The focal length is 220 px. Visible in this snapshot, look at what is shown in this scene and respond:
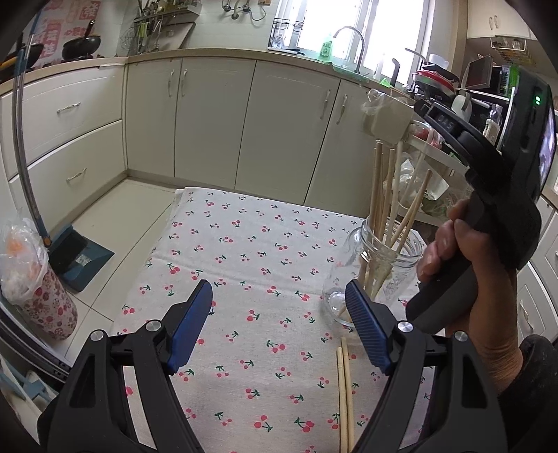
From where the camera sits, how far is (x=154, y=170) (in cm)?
108.7

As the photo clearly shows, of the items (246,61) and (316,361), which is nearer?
(316,361)

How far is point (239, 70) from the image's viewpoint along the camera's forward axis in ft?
2.466

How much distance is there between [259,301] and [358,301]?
15.5 cm

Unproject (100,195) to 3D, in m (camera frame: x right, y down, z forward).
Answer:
(-1.009, -0.178, 0.913)

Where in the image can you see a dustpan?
(80, 258)

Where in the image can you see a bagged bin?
(35, 275)

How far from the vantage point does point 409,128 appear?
72.0 cm

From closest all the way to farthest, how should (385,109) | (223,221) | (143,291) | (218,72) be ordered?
(143,291), (223,221), (385,109), (218,72)

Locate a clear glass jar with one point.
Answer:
(380, 268)

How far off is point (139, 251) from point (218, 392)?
804 mm

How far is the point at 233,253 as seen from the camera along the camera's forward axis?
0.282 meters

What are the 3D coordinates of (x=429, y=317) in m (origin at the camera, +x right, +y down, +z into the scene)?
(0.110, 0.066, 0.117)

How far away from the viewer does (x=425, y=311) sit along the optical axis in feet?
0.400

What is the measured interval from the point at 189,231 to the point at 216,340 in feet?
0.545

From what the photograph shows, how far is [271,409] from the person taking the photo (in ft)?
0.448

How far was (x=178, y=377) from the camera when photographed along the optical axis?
0.459ft

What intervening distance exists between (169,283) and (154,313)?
42mm

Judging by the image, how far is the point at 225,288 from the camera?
0.235m

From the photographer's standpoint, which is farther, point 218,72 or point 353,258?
point 218,72

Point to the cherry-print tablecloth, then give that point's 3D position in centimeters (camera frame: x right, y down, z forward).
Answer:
(262, 265), at (-2.0, 5.0, 27.8)
